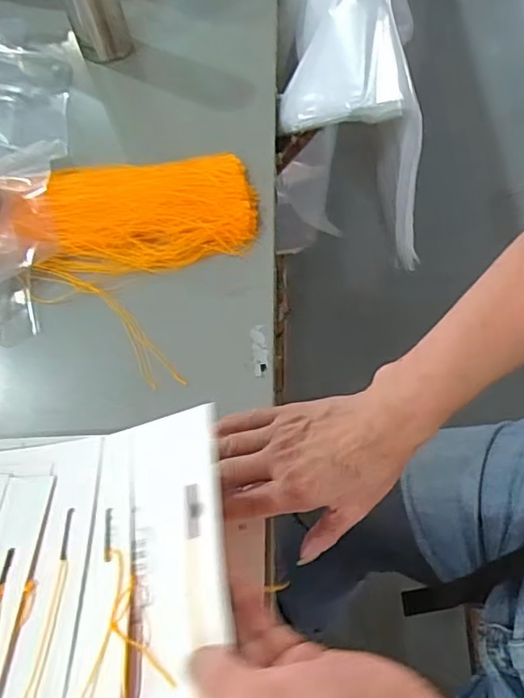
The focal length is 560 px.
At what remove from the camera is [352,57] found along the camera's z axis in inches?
23.17

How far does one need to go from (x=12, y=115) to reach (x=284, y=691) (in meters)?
0.674

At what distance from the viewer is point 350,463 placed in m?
0.360

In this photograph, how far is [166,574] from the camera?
315 mm

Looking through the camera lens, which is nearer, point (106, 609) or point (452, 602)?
point (106, 609)

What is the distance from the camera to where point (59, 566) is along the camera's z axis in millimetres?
341

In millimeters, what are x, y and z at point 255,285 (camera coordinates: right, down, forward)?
(-2, -57, 528)

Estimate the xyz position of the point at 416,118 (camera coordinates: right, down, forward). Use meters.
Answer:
(0.161, -0.234, 0.572)

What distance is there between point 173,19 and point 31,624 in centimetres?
73.4

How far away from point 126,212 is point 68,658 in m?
0.390

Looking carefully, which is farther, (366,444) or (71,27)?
(71,27)

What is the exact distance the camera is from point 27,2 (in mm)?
838

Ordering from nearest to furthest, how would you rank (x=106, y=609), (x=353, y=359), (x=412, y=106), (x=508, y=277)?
1. (x=106, y=609)
2. (x=508, y=277)
3. (x=412, y=106)
4. (x=353, y=359)

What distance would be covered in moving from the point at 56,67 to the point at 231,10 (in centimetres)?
24.0

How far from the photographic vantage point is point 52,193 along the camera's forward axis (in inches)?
22.80

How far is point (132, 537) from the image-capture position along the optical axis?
329 mm

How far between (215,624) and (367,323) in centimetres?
185.2

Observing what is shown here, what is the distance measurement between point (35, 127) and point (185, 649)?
1.976ft

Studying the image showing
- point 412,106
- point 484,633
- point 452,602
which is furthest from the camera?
point 412,106

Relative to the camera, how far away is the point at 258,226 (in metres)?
0.572

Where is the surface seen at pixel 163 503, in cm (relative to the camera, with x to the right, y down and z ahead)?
(-5.4, 9.0, 32.9)

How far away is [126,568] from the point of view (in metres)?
0.323

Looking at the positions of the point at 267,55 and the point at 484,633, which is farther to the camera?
the point at 267,55
